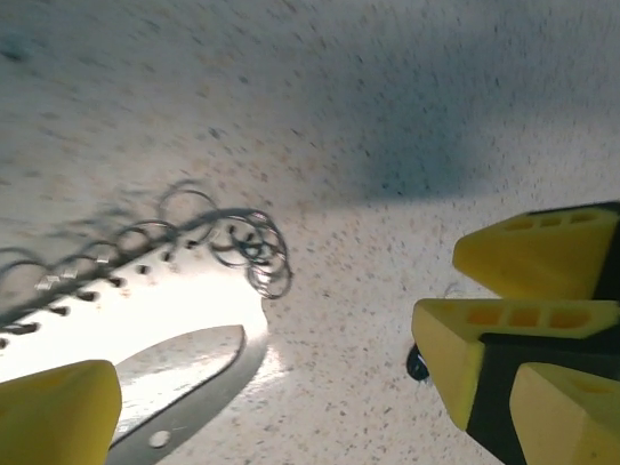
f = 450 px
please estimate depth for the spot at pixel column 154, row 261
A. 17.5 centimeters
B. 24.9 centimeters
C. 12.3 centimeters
A
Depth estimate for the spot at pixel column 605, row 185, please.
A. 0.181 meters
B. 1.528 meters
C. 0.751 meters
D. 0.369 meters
D
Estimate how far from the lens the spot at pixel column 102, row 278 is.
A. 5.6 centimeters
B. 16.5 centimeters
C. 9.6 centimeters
B
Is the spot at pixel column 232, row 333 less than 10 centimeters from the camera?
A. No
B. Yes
A
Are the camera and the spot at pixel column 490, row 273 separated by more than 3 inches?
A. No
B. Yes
B
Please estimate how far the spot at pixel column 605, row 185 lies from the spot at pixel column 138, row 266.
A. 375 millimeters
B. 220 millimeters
A
